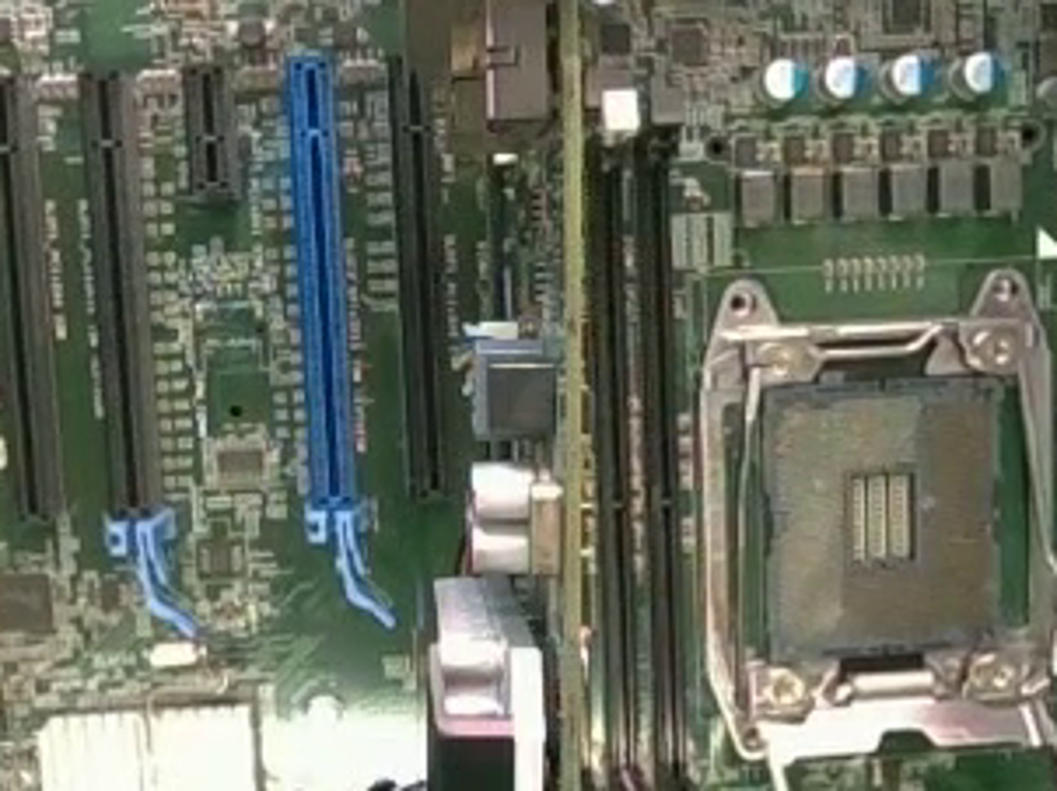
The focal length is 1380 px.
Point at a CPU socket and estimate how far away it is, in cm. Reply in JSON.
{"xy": [887, 491], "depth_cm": 29.3}
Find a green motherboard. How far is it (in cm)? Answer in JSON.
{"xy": [190, 372], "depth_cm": 28.5}
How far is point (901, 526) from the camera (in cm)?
29.4
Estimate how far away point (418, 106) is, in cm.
27.9
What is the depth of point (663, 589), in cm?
29.3
